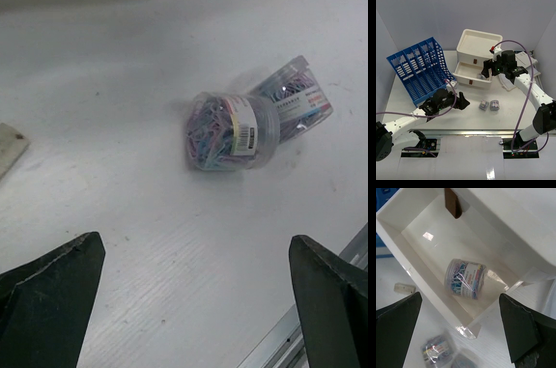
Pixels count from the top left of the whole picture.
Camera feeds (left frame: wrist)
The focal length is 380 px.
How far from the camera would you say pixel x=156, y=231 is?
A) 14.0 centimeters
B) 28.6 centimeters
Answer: B) 28.6 centimeters
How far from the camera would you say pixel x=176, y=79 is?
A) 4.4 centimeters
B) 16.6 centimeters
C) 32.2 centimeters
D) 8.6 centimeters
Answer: C) 32.2 centimeters
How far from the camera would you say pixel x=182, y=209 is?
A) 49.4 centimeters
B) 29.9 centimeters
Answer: B) 29.9 centimeters
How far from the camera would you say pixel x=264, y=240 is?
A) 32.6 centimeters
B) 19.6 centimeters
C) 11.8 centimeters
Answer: A) 32.6 centimeters
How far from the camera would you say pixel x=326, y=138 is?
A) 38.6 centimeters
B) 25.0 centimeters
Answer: A) 38.6 centimeters
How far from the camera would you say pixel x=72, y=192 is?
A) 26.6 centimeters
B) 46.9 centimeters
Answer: A) 26.6 centimeters
